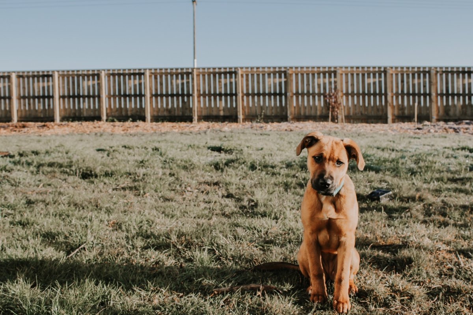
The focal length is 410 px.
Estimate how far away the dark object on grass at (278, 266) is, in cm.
281.2
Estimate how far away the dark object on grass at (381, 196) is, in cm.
450.8
